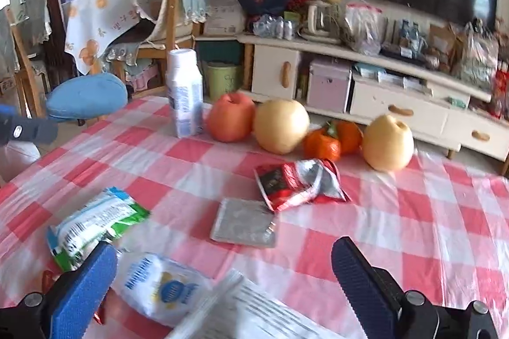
### I'd like to know which is nearer the camera: the red sachet at (289, 184) or the pink bin at (330, 80).
1. the red sachet
2. the pink bin
1.

### Do you know how wide the white bottle at (184, 82) is?
1. 2.6 centimetres
2. 5.2 centimetres
2.

